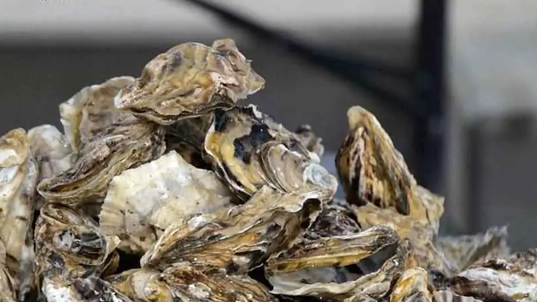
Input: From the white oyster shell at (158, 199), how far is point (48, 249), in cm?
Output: 6.8
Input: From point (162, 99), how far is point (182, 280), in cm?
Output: 11.2
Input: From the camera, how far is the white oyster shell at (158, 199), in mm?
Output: 646
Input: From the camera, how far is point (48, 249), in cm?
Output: 61.7
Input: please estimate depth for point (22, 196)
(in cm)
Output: 66.8
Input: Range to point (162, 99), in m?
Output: 0.645
